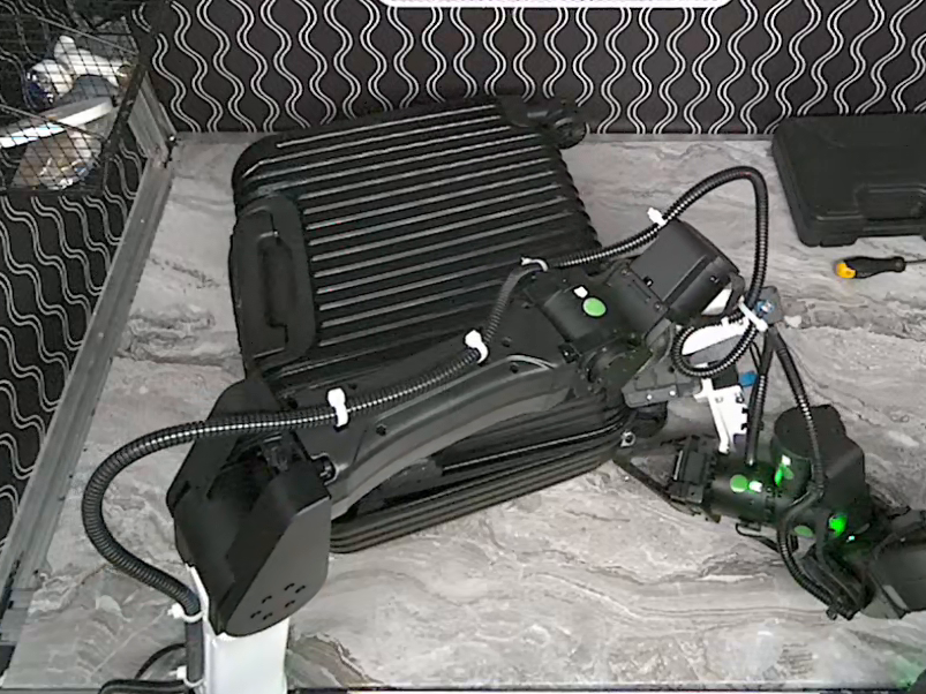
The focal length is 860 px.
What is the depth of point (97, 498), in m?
0.45
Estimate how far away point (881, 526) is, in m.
0.70
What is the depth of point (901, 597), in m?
0.64
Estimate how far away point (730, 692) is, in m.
0.79
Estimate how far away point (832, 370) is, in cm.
99.9
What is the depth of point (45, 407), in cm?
99.3
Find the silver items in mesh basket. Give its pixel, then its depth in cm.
(72, 92), 87.6 cm
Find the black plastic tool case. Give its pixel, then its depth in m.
(897, 174), 1.098 m
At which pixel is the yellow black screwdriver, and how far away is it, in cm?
(853, 268), 106.3 cm
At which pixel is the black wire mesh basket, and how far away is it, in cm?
(23, 77), 85.3 cm
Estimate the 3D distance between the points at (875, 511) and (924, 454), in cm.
25.3
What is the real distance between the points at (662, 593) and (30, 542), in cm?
66.1
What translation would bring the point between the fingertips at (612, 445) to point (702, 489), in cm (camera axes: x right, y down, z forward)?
7.0, 1.8, -8.0
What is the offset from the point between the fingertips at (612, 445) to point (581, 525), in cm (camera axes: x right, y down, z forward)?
-2.7, 9.5, 5.2
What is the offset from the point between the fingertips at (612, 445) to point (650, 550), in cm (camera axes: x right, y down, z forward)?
4.2, 11.5, 3.7
